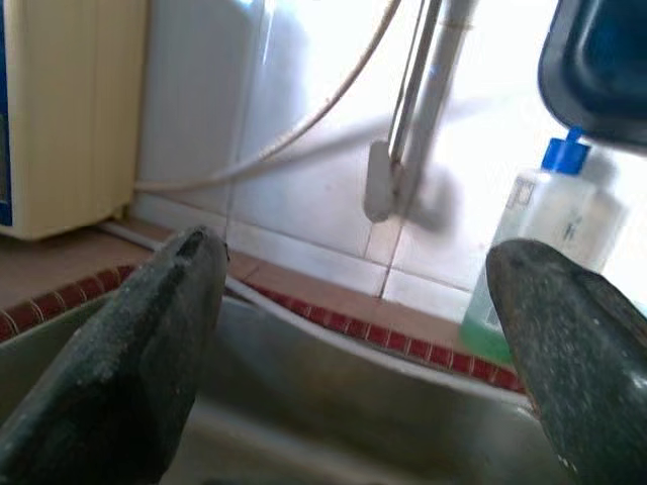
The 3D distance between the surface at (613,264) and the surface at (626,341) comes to 16 in.
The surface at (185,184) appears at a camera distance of 18 in.
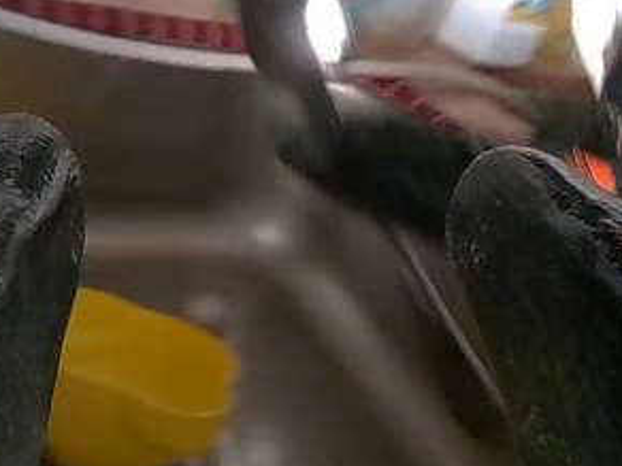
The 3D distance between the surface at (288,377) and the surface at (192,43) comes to 8 in.
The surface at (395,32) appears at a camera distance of 24 in.
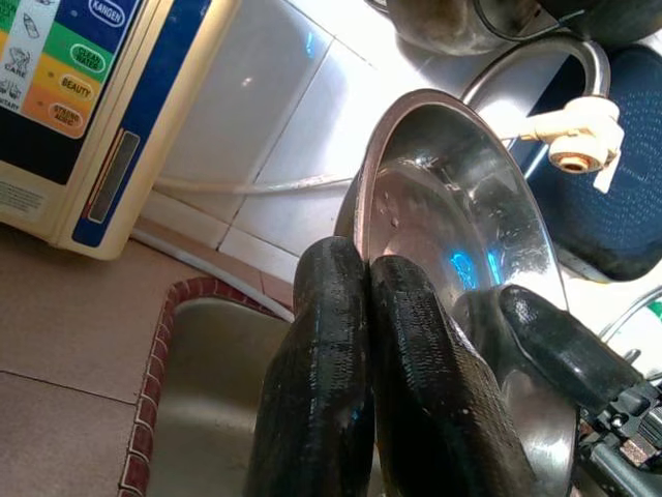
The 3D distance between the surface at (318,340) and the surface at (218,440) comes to 17 in.
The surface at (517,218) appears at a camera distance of 9 in.
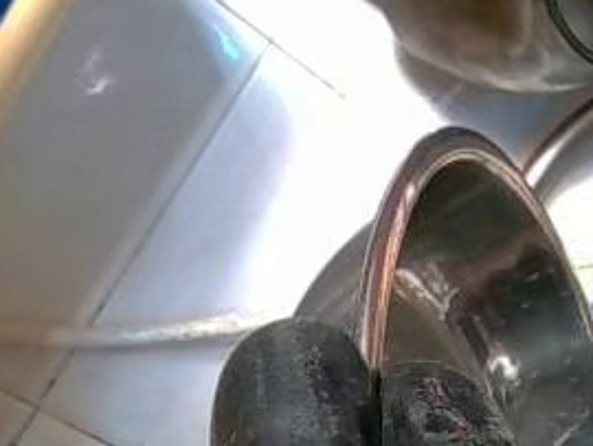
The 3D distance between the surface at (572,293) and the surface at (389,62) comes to 12 in.
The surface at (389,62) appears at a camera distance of 20 in.
